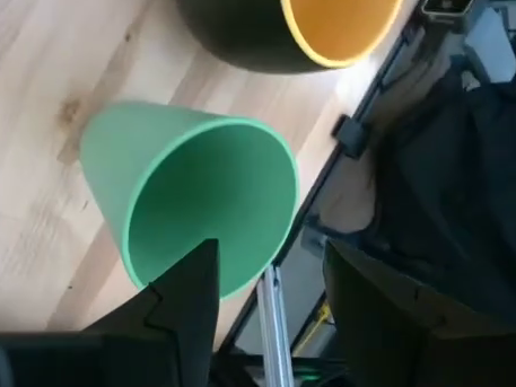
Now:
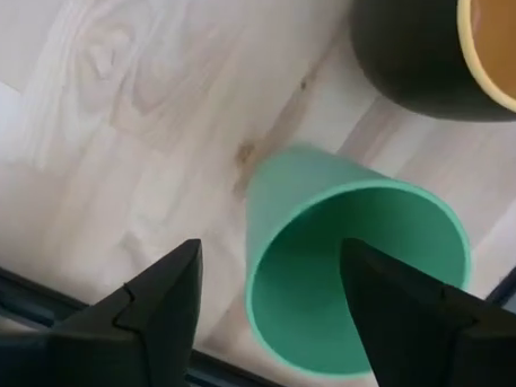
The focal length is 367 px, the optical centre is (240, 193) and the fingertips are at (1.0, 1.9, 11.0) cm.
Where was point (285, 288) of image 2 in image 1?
[153, 247]
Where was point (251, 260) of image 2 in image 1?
[117, 219]
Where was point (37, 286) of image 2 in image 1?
out of view
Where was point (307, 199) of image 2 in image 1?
[167, 144]
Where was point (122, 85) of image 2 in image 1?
out of view
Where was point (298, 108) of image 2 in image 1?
[124, 61]
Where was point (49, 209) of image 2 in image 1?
out of view
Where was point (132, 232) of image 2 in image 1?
out of view
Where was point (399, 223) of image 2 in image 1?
[243, 161]
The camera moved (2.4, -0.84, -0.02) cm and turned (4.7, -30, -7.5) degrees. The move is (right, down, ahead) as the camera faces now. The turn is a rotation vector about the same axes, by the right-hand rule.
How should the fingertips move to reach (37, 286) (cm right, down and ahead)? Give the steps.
Match in image 1: out of view, so can't triangulate
Depth by eye ≈ 25.8 cm
Right of the camera = (x − centre x) × depth / focal length = (37 − 240) × 25.8 / 367 = -14.3 cm
Down from the camera = (y − centre y) × depth / focal length = (286 − 193) × 25.8 / 367 = 6.5 cm
Offset = (right, down, depth) − fingertips = (-14.3, 6.5, 25.8) − (1.0, 1.9, 11.0) = (-15.3, 4.6, 14.8) cm
Between the fingers? no
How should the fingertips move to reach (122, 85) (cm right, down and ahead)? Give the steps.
Match in image 1: out of view, so can't triangulate
Depth by eye ≈ 21.9 cm
Right of the camera = (x − centre x) × depth / focal length = (122 − 240) × 21.9 / 367 = -7.0 cm
Down from the camera = (y − centre y) × depth / focal length = (85 − 193) × 21.9 / 367 = -6.4 cm
Offset = (right, down, depth) − fingertips = (-7.0, -6.4, 21.9) − (1.0, 1.9, 11.0) = (-8.0, -8.3, 10.9) cm
Between the fingers? no
